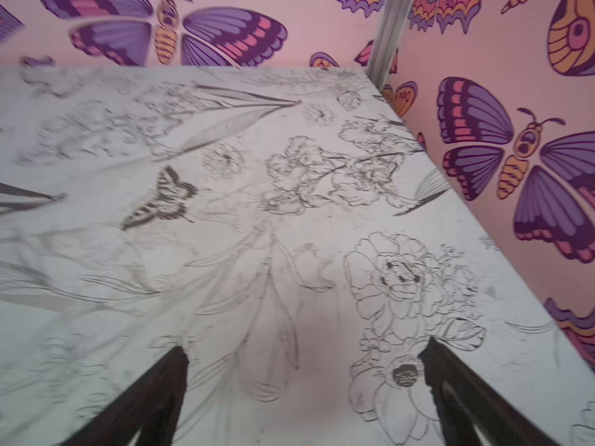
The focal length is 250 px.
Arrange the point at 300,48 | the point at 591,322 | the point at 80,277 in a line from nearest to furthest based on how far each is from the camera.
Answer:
the point at 80,277 < the point at 591,322 < the point at 300,48

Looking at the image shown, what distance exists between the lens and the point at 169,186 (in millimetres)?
290

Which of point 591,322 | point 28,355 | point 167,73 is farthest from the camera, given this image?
point 167,73

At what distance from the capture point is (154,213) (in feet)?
0.88

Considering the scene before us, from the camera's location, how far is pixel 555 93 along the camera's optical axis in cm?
24.8

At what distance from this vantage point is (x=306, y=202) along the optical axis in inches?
11.63

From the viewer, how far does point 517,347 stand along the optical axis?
0.22m

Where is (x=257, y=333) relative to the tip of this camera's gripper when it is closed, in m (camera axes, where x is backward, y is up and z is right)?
(-0.115, -0.037, -0.034)

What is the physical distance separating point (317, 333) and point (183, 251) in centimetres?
14.4

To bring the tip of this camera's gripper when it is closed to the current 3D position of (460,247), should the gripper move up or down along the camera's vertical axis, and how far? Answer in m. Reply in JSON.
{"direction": "up", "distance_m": 0.023}

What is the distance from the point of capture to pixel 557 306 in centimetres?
27.3

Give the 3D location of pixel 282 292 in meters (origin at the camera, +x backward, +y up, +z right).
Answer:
(-0.232, -0.059, -0.013)

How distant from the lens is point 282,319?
0.22m

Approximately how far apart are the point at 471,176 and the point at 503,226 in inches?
3.09

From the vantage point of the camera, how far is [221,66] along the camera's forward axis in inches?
18.08

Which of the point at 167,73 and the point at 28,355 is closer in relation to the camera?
the point at 28,355

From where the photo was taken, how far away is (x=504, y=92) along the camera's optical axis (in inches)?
11.67

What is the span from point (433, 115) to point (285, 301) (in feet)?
1.26

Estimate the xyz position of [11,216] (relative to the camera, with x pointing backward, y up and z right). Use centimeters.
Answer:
(-25.2, 0.6, -27.6)

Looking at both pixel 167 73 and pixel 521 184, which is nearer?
pixel 521 184

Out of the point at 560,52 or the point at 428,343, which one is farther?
the point at 560,52

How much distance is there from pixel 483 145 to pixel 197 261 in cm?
38.5

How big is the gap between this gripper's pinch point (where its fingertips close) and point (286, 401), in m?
0.12

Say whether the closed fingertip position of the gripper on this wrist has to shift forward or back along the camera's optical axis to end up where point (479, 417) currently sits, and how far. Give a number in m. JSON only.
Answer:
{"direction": "back", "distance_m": 0.028}

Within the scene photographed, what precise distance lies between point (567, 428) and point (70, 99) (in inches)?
25.12

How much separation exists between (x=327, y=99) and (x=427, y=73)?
172 millimetres

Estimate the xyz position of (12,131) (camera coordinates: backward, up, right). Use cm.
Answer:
(-31.6, 10.5, -34.8)
